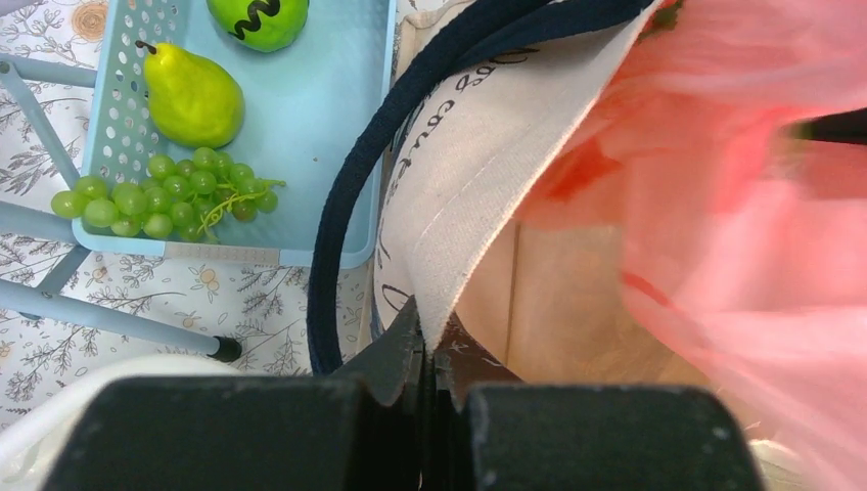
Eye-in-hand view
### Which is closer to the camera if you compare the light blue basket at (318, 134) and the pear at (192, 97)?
the pear

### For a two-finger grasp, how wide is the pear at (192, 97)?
about 2.7 in

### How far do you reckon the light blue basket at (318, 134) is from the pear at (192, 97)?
about 4.1 in

